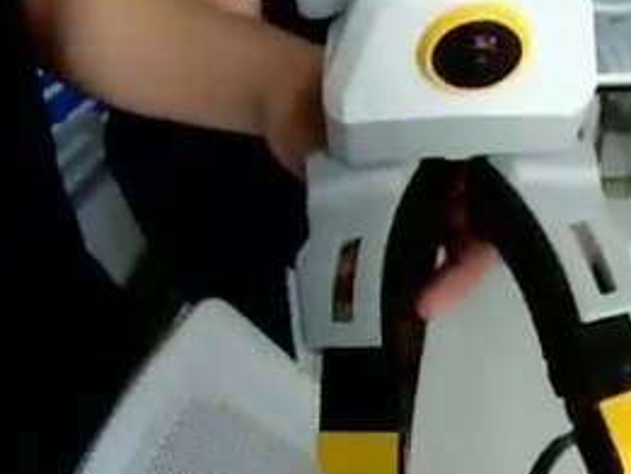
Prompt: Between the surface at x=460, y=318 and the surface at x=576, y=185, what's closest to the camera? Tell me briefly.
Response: The closer one is the surface at x=576, y=185.

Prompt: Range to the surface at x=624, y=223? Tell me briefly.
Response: About 44.9 cm.

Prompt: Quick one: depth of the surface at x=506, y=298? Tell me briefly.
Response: Approximately 42.1 cm.

